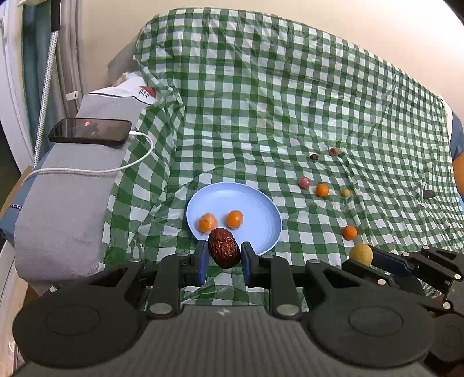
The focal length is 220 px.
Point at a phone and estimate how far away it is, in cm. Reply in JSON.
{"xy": [89, 131], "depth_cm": 33.0}
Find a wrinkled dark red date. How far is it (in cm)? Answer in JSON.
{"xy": [224, 247], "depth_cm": 13.9}
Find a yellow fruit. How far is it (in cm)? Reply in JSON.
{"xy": [360, 254], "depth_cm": 16.6}
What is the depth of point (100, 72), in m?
0.784
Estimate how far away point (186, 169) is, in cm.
55.6
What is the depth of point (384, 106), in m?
0.708
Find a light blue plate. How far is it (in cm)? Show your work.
Position in the image: (261, 214)
Edge pixels: (188, 204), (282, 227)
Apparent span = √((282 − 188)² + (227 − 204)²) = 97 px
Actual span ≈ 20.4 cm
Depth = focal length × actual span / apparent span = 220 × 20.4 / 97 = 46.3 cm
